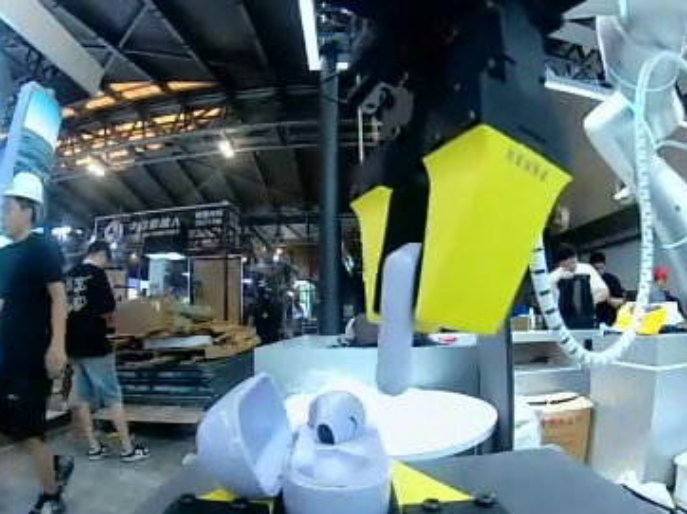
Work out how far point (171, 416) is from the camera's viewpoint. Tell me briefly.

Roughly 2.55 m.

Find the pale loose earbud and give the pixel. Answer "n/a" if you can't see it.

(399, 315)

